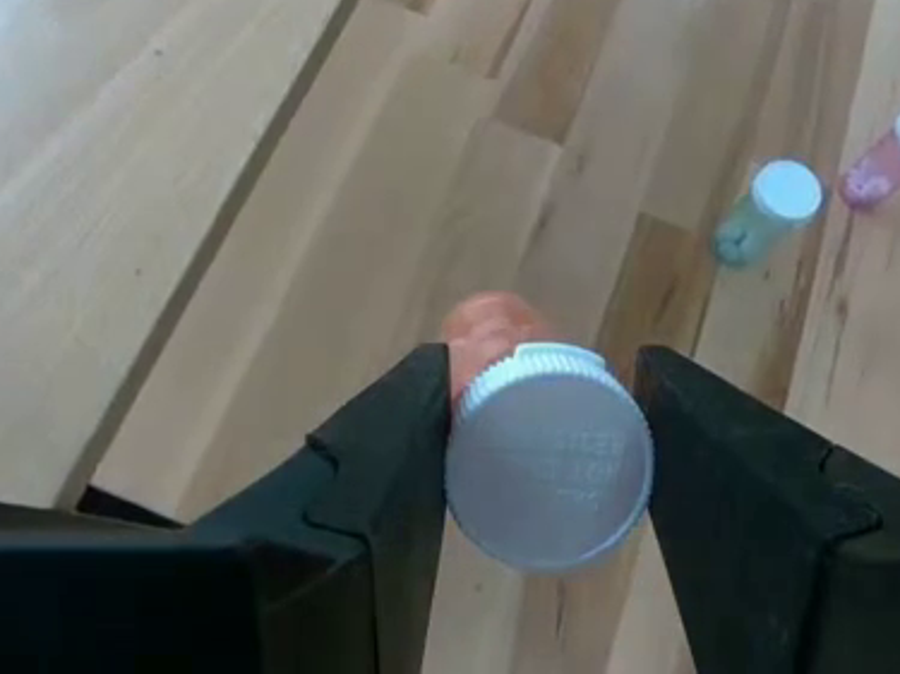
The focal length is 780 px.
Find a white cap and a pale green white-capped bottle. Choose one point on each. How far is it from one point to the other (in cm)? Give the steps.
White cap: pixel (553, 435), depth ≈ 9.0 cm
Pale green white-capped bottle: pixel (776, 209), depth ≈ 30.4 cm
Gap across the image ≈ 11.2 cm
Depth gap = 30.4 − 9.0 = 21.4 cm
Total distance = √(gap across the image² + depth gap²) = √(11.2² + 21.4²) = 24.2 cm
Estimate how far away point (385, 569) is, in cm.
6.1
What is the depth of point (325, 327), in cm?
33.5
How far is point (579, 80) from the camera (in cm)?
38.9
